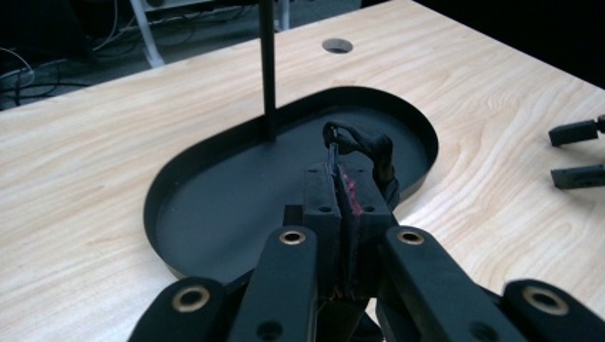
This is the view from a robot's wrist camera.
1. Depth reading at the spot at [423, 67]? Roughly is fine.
46cm
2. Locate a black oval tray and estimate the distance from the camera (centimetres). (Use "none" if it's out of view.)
[216, 207], 29cm
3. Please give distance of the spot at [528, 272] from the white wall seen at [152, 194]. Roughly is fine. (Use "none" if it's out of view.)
none
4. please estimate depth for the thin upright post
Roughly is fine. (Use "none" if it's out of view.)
27cm
